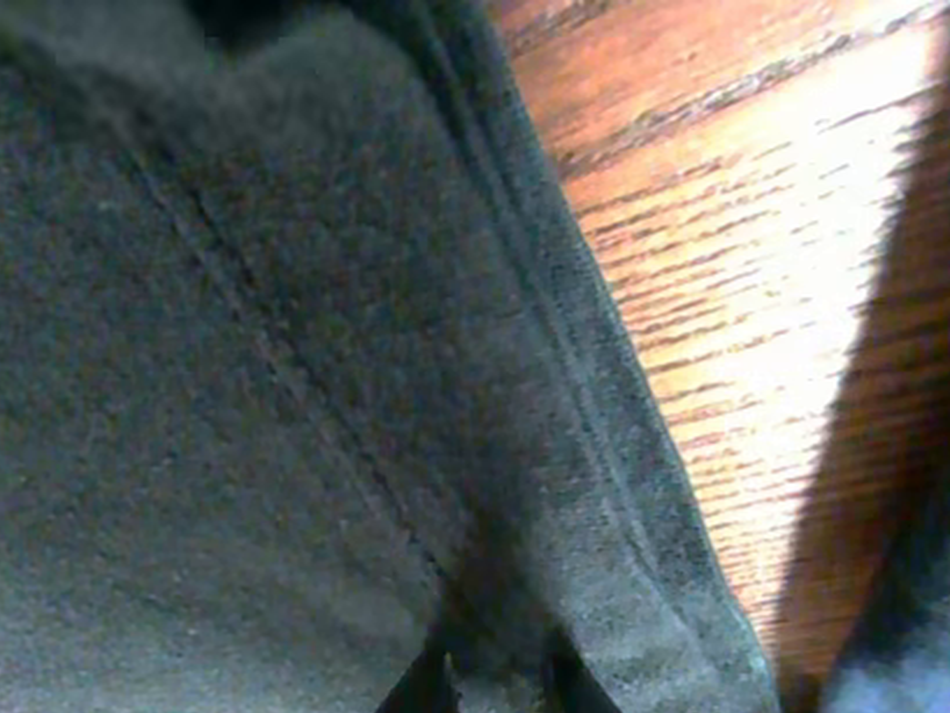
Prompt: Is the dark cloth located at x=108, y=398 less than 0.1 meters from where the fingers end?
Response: yes

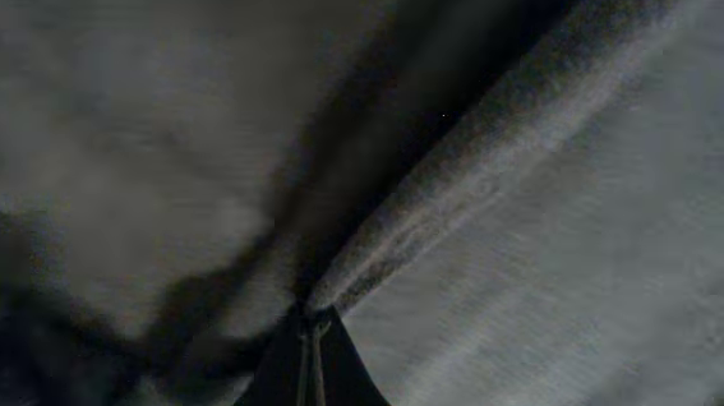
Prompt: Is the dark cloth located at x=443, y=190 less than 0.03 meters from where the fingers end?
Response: no

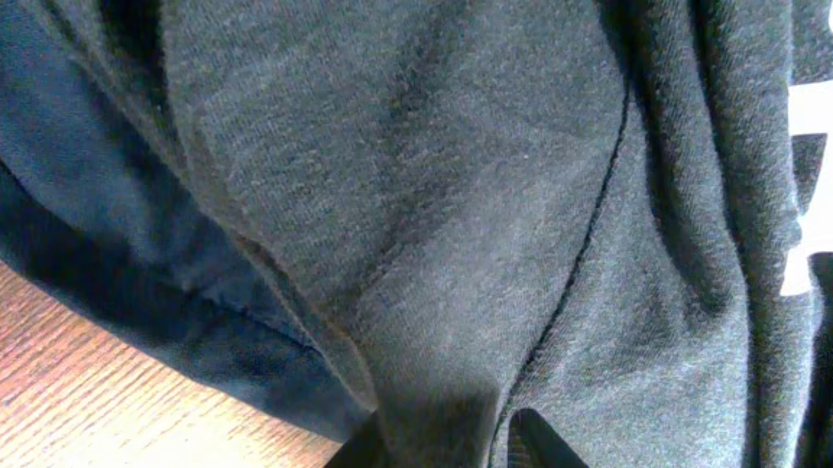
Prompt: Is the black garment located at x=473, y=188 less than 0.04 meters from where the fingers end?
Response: no

